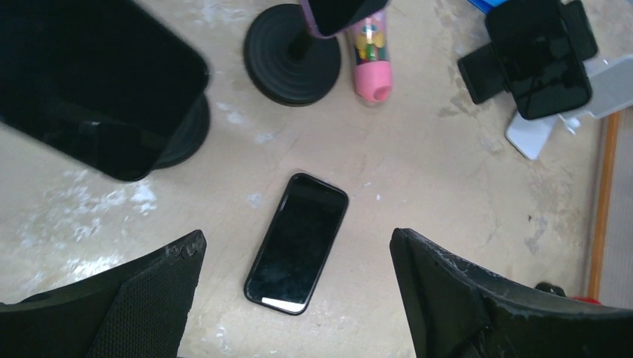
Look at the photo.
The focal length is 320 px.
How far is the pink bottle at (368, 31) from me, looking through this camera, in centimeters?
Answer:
About 34.9 cm.
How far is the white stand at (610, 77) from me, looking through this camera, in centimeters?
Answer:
About 38.3 cm.
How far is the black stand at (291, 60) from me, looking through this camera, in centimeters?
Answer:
About 34.7 cm.
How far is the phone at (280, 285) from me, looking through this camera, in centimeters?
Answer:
About 35.0 cm.
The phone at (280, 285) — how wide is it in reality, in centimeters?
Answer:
Maybe 7.4 cm.
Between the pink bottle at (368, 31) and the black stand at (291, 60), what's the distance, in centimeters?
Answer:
It comes to 9.0 cm.
